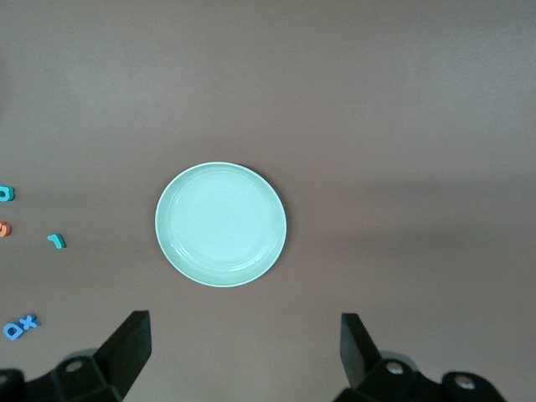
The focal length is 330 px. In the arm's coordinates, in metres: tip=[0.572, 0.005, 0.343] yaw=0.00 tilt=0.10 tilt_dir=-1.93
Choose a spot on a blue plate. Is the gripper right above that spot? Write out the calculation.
Blue plate: pixel (220, 222)
Spot straight below the gripper: (268, 196)
Gap right in the picture ≈ -0.075 m
Gap up in the picture ≈ -0.044 m
Picture right, in the arm's axes = (cos(yaw), sin(yaw)) = (cos(0.00), sin(0.00)) = (1.000, 0.000)
Picture up, in the arm's axes = (-sin(yaw), cos(yaw)) = (0.000, 1.000)
Move = gap right × picture right + gap up × picture up = -0.075 × (1.000, 0.000) + (-0.044) × (0.000, 1.000) = (-0.075, -0.044) m
Target = tip + move = (0.572, 0.005) + (-0.075, -0.044) = (0.497, -0.039) m
Distance to move = √((-0.075)² + (-0.044)²) = 0.087 m
Lined up (within 0.02 m)? 0.087 ≥ 0.02, so no
